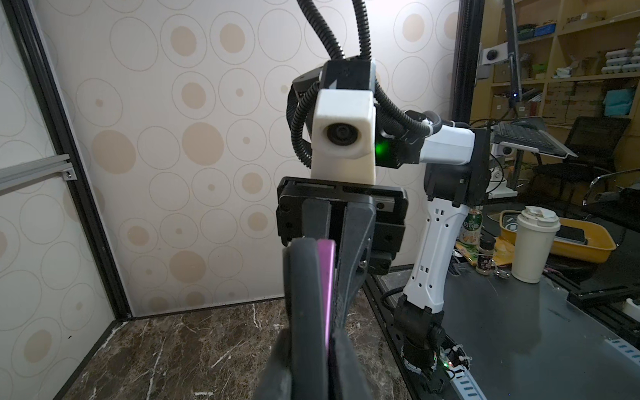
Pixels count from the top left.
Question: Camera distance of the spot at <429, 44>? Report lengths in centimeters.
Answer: 66.8cm.

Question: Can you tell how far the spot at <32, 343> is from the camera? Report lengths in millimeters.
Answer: It's about 510mm away.

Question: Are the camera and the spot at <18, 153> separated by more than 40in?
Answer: no

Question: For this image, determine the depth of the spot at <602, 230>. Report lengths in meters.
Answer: It's 1.115m away.

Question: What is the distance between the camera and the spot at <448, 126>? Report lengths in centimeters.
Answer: Estimated at 41.1cm.

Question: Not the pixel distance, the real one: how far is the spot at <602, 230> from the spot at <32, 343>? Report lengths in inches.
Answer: 73.7in or so.

